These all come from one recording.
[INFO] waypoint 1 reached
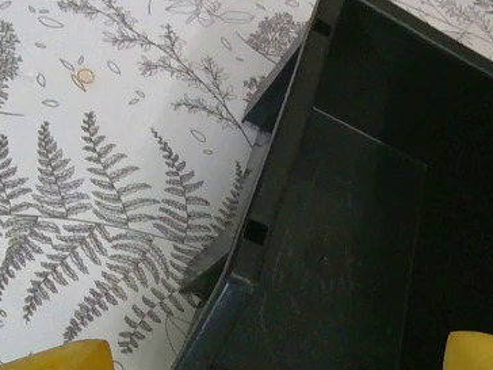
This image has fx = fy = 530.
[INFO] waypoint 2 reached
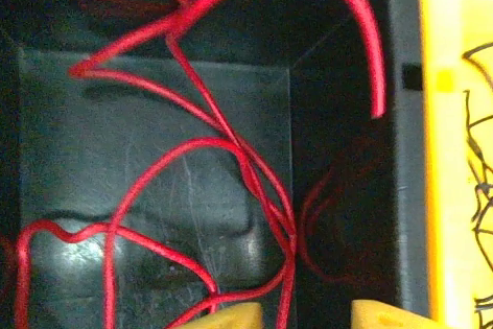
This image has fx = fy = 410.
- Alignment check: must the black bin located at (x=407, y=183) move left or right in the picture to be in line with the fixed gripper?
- left
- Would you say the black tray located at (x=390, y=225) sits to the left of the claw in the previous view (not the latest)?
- no
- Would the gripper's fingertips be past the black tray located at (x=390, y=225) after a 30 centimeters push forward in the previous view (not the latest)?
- yes
